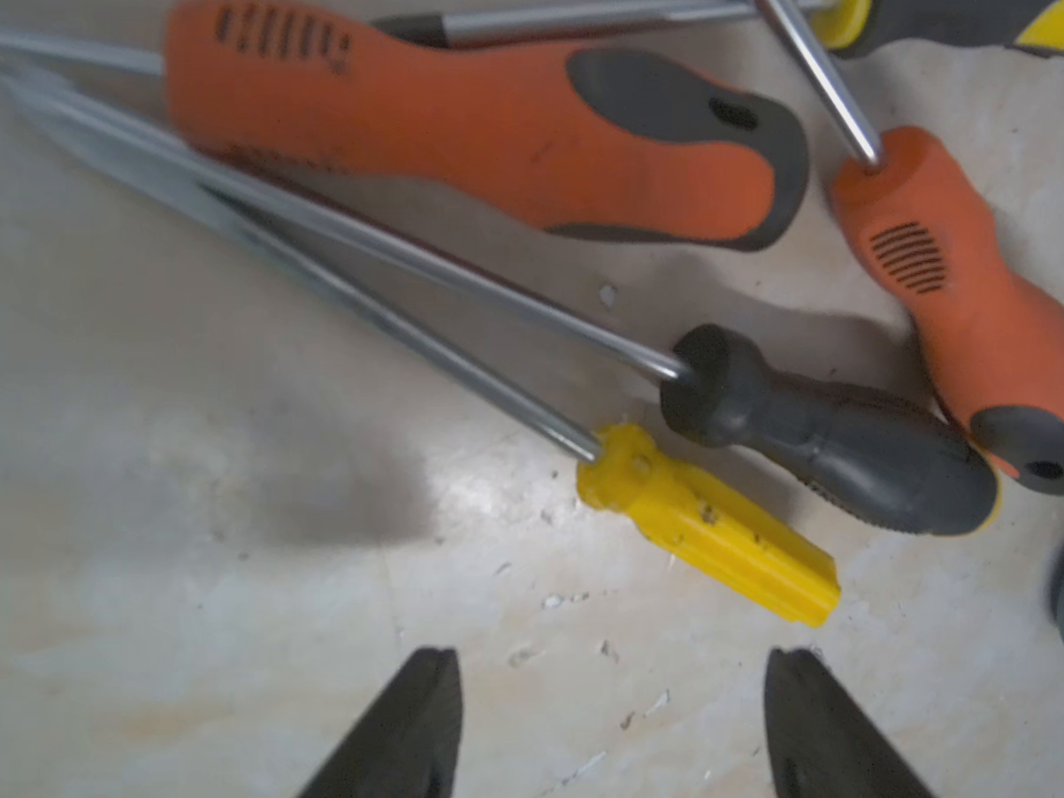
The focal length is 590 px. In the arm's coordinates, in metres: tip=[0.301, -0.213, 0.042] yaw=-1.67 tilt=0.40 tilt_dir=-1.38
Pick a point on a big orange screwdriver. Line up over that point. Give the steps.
Big orange screwdriver: at (1008, 354)
Spot straight below the gripper: (537, 540)
Gap right in the picture: about 0.087 m
Gap up in the picture: about 0.035 m
Picture right, in the arm's axes = (cos(yaw), sin(yaw)) = (cos(-1.67), sin(-1.67)) = (-0.099, -0.995)
Picture up, in the arm's axes = (-sin(yaw), cos(yaw)) = (0.995, -0.099)
Move = gap right * picture right + gap up * picture up = 0.087 * (-0.099, -0.995) + 0.035 * (0.995, -0.099) = (0.026, -0.090) m
Target = tip + move = (0.301, -0.213) + (0.026, -0.090) = (0.327, -0.303) m
Length of the move = sqrt(0.026^2 + (-0.090)^2) = 0.094 m
Already lined up (within 0.02 m)? 0.094 >= 0.02, so no
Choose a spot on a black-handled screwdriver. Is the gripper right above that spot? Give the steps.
Black-handled screwdriver: at (890, 464)
Spot straight below the gripper: (537, 540)
Gap right in the picture: about 0.064 m
Gap up in the picture: about 0.016 m
Picture right, in the arm's axes = (cos(yaw), sin(yaw)) = (cos(-1.67), sin(-1.67)) = (-0.099, -0.995)
Picture up, in the arm's axes = (-sin(yaw), cos(yaw)) = (0.995, -0.099)
Move = gap right * picture right + gap up * picture up = 0.064 * (-0.099, -0.995) + 0.016 * (0.995, -0.099) = (0.010, -0.065) m
Target = tip + move = (0.301, -0.213) + (0.010, -0.065) = (0.311, -0.278) m
Length of the move = sqrt(0.010^2 + (-0.065)^2) = 0.066 m
Lined up (within 0.02 m)? 0.066 >= 0.02, so no
